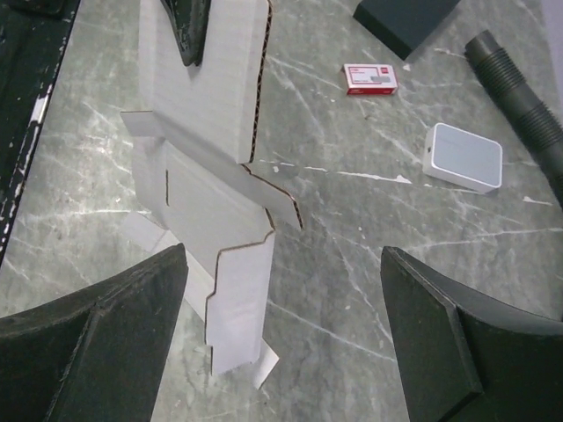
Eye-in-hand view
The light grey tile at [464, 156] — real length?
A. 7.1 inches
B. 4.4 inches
B

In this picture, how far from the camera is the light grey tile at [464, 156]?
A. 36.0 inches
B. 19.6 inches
B

